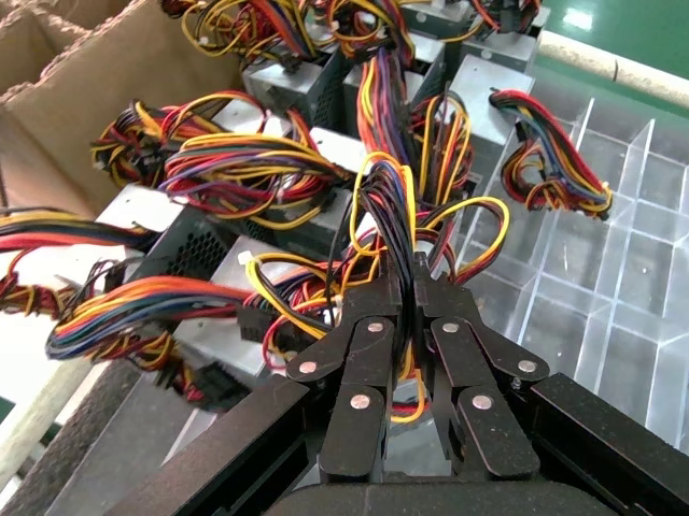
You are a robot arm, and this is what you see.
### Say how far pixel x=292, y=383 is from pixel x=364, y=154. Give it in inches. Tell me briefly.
Between pixel x=292, y=383 and pixel x=364, y=154, the distance is 11.6 in.

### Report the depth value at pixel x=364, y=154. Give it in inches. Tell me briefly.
The image puts pixel x=364, y=154 at a depth of 14.6 in.

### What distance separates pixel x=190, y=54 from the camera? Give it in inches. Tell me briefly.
Measured from the camera, pixel x=190, y=54 is 17.9 in away.

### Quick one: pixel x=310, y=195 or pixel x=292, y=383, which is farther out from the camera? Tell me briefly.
For pixel x=292, y=383 versus pixel x=310, y=195, the deeper object is pixel x=310, y=195.

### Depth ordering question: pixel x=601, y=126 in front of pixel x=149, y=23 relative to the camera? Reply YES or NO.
NO

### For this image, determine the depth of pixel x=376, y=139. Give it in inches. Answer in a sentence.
Relative to the camera, pixel x=376, y=139 sits at a depth of 12.3 in.

